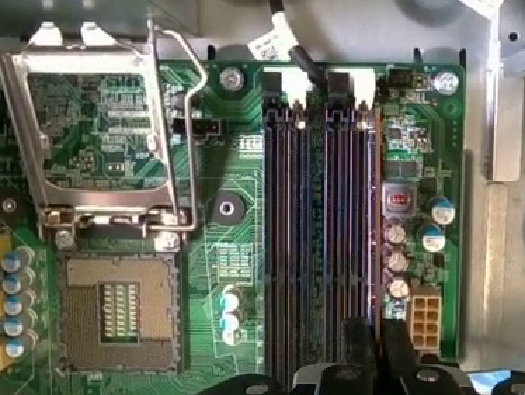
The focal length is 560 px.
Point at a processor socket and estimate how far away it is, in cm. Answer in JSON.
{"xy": [118, 309], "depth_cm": 19.2}
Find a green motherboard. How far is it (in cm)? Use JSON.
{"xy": [239, 252], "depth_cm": 19.2}
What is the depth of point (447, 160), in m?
0.190
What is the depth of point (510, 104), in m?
0.194
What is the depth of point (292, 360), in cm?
19.1
